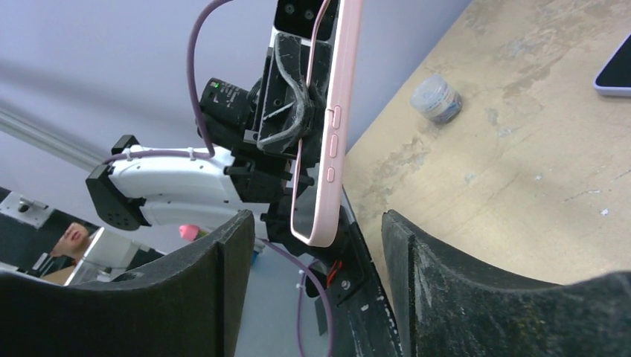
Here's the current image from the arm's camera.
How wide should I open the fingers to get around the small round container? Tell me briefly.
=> I'd put it at 70 mm.
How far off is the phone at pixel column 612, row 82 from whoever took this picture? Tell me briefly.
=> Somewhere near 302 mm.
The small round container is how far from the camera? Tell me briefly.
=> That's 469 mm.
